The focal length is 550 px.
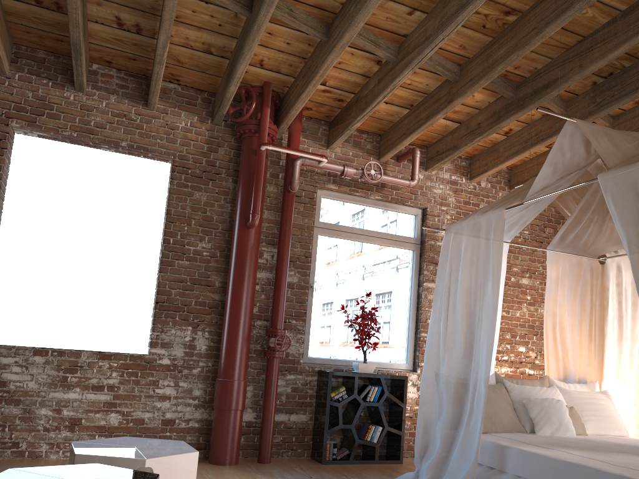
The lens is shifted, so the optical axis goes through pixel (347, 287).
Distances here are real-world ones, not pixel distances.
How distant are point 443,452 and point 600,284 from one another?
243 cm

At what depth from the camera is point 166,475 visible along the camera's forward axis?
96.3 inches

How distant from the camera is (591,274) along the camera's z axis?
5.23m

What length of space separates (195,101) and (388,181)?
6.50 feet

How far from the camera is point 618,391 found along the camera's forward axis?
5.00 m

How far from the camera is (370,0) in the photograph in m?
3.46

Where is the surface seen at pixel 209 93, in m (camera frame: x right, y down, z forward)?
(-1.31, -1.84, 5.22)

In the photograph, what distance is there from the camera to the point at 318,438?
17.0 ft

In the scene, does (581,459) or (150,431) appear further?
(150,431)

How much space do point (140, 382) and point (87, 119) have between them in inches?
91.6

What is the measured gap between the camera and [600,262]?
23.1ft

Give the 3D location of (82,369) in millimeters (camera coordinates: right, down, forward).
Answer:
(-2197, 687, 4583)

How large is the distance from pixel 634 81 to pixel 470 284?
213 centimetres

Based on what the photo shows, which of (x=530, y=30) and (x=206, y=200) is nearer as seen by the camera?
(x=530, y=30)

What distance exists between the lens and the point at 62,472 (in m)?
2.01

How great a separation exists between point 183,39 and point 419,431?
366 cm

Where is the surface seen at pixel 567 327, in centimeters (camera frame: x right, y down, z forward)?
(200, 36, 500)

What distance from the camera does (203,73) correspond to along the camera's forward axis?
16.0 feet

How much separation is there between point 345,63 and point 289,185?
46.6 inches

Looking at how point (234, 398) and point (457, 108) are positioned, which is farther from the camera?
point (457, 108)

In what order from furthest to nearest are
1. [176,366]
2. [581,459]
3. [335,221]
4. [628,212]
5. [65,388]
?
1. [335,221]
2. [176,366]
3. [65,388]
4. [581,459]
5. [628,212]

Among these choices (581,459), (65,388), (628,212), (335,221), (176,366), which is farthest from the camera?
(335,221)

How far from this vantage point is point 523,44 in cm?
385
